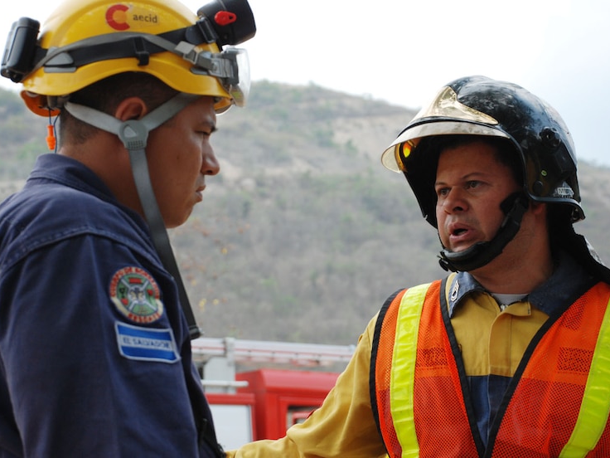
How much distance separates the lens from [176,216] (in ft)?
7.13

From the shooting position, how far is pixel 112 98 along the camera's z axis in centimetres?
208

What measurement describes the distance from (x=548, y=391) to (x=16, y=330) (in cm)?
194

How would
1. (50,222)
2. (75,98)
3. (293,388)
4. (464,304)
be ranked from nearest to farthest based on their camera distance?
(50,222) → (75,98) → (464,304) → (293,388)

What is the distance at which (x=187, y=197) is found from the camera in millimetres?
2176

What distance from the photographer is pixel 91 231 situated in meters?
1.67

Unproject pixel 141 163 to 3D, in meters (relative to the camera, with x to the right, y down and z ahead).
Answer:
(-0.39, -0.16, 2.03)

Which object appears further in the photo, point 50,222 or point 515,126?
point 515,126

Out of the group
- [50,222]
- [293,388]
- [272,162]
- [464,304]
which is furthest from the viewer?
[272,162]

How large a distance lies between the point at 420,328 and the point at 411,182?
808mm

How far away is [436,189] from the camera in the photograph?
137 inches

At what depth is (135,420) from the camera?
62.7 inches

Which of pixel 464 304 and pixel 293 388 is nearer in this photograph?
pixel 464 304

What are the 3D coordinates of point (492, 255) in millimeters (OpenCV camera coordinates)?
(709, 99, 3219)

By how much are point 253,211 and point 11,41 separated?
3265cm

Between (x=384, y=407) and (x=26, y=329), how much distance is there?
1880mm

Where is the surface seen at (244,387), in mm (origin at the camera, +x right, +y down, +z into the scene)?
(-477, 1237, 6654)

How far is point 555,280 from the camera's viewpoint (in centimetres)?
325

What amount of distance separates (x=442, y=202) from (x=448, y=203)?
0.06m

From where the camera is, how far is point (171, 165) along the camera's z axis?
6.96 feet

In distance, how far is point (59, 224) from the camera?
5.48 feet

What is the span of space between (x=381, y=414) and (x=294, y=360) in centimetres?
406

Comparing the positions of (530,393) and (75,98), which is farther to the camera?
(530,393)
